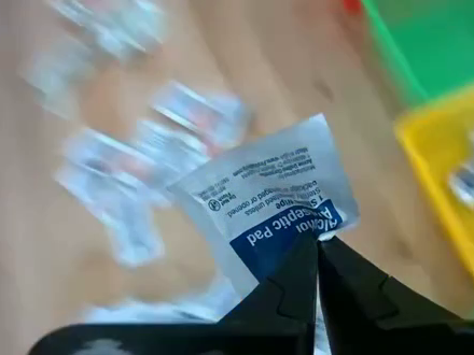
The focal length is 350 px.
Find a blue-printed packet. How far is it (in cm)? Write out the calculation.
Position in the image: (266, 194)
Edges: (207, 239), (339, 162)
Span in pixels = sqrt((339 - 207)^2 + (239 - 162)^2) = 153 px
Real span ≈ 5.0 cm
Depth = focal length * real span / span in pixels = 350 * 5.0 / 153 = 11.4 cm
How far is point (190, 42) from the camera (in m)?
0.332
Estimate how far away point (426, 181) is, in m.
0.211
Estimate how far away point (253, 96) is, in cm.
30.8
